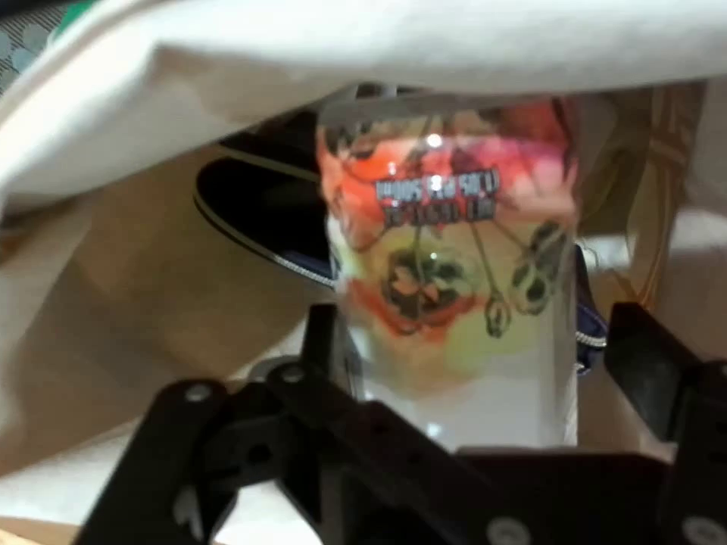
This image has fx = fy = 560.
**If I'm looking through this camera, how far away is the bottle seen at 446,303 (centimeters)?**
13.0cm

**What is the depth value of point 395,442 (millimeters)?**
89mm

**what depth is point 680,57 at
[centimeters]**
9.2cm

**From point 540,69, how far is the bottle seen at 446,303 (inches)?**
2.2in

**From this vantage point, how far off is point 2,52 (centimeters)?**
76.6cm

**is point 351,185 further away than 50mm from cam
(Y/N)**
Y

